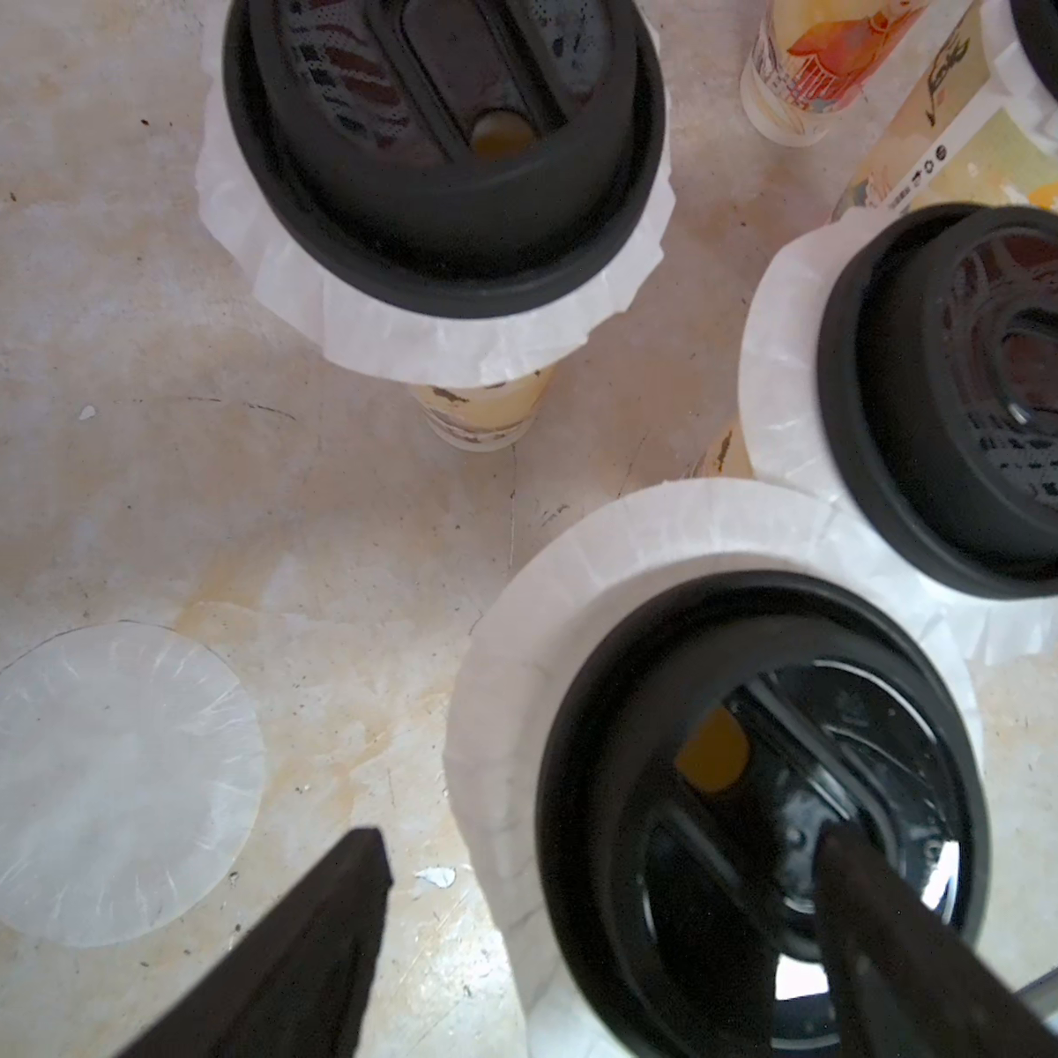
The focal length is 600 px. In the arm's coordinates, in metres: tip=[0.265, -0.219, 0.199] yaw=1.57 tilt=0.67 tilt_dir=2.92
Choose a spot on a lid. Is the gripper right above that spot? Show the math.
Lid: pixel (450, 134)
Going straight down, the gripper lands at: (596, 856)
Error right in the picture ~ -0.028 m
Error up in the picture ~ 0.117 m
Picture right, in the arm's axes = (cos(yaw), sin(yaw)) = (cos(1.57), sin(1.57)) = (0.001, 1.000)
Picture up, in the arm's axes = (-sin(yaw), cos(yaw)) = (-1.000, 0.001)
Move = error right * picture right + error up * picture up = -0.028 * (0.001, 1.000) + 0.117 * (-1.000, 0.001) = (-0.117, -0.028) m
Target = tip + move = (0.265, -0.219) + (-0.117, -0.028) = (0.148, -0.247) m
Distance to move = sqrt((-0.117)**2 + (-0.028)**2) = 0.120 m
Lined up (within 0.02 m)? 0.120 >= 0.02, so no
